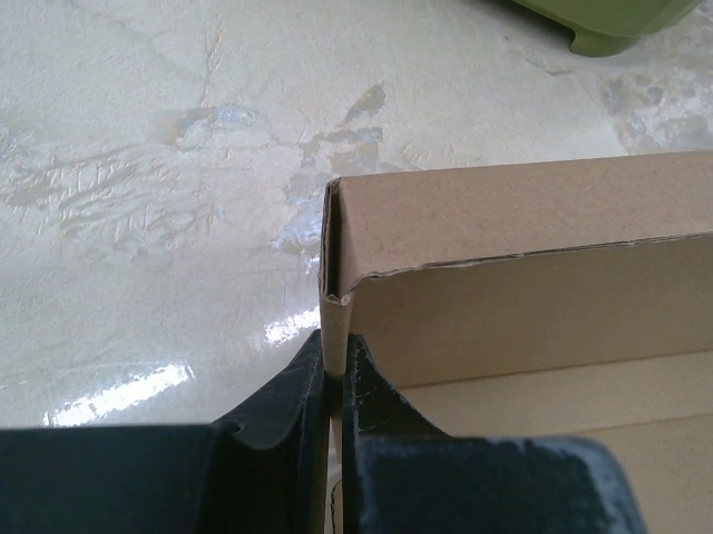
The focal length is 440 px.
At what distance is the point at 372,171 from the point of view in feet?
0.782

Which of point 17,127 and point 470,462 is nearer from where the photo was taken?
point 470,462

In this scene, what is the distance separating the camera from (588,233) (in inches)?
3.95

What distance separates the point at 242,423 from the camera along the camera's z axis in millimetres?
75

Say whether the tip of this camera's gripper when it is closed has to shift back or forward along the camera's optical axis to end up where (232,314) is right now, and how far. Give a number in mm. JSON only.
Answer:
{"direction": "forward", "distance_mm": 58}

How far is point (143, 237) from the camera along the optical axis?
0.209 meters

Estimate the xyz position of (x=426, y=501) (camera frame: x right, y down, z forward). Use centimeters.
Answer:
(0.4, 1.6, 3.0)

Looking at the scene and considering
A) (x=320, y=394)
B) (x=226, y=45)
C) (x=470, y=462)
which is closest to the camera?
(x=470, y=462)

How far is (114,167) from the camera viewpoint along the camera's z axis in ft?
0.707

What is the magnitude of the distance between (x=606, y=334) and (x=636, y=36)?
20.1 cm

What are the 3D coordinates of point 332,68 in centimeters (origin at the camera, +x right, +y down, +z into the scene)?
(-1.8, -11.8, 25.2)

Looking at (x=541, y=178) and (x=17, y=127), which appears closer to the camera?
(x=541, y=178)

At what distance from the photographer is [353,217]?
102 millimetres

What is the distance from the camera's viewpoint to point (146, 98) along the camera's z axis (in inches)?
8.97

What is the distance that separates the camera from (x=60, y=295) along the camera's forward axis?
196 mm

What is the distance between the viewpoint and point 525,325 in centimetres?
16.7

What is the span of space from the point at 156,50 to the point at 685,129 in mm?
333

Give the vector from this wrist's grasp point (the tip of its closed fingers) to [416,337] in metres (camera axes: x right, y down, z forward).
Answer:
(0.028, 0.001, 0.018)

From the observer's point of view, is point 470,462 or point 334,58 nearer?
point 470,462

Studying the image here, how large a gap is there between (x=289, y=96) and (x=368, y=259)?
0.181 metres

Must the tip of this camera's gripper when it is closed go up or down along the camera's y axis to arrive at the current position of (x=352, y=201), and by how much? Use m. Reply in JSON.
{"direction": "up", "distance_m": 0.041}

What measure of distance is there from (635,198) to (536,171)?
0.082ft

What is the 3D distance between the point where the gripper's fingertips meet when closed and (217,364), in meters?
0.080

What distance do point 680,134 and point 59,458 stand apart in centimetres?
35.7

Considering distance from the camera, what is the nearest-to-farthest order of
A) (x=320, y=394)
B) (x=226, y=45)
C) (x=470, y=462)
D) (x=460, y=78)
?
(x=470, y=462), (x=320, y=394), (x=226, y=45), (x=460, y=78)

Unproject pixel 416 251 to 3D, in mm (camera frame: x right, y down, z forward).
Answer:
(12, -4, 96)
